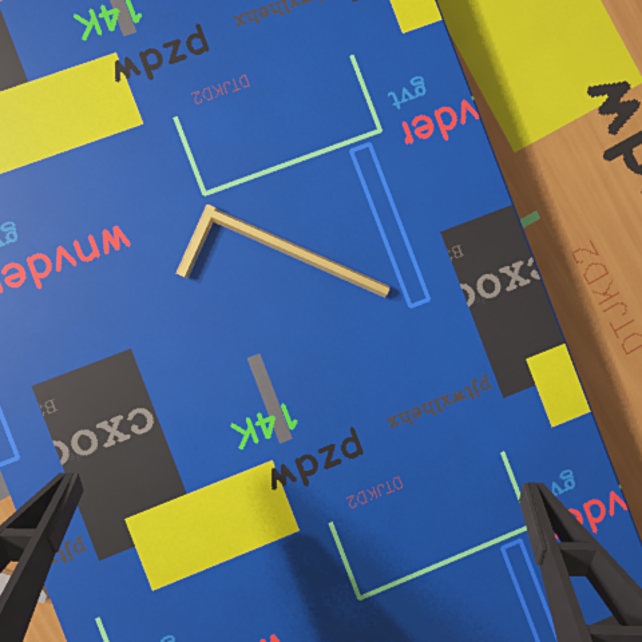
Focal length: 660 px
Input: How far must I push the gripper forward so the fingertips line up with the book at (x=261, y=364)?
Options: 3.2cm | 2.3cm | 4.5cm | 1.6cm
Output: 4.5cm
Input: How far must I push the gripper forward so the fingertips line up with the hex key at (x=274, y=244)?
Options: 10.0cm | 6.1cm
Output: 6.1cm
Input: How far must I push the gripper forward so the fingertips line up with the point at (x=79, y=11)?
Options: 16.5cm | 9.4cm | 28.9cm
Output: 9.4cm
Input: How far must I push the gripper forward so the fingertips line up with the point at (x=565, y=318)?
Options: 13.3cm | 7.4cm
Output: 7.4cm
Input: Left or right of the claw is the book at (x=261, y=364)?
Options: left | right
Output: left
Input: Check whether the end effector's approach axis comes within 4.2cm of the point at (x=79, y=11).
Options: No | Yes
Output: No
